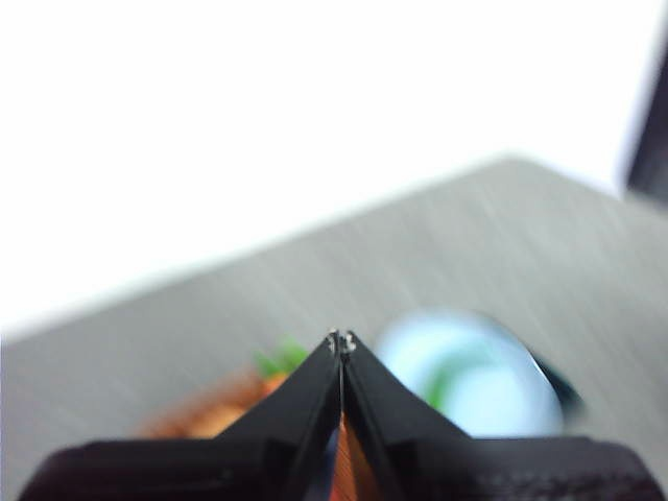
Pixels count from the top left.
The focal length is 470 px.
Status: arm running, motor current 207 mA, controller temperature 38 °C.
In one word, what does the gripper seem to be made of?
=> Plastic
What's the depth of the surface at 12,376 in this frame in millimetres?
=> 610 millimeters
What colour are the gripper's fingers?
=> Black
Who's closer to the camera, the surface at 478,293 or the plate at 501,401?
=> The plate at 501,401
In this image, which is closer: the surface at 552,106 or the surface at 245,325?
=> The surface at 245,325
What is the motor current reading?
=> 207 mA
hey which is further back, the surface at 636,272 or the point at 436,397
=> The surface at 636,272
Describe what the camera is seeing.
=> A blurry view shows a grey surface against a very bright white background. Dark gripper fingers come in from the bottom, and beyond them are a pale round object with something green on it and a cluster of orange and green shapes. A dark shape also shows at the right edge.
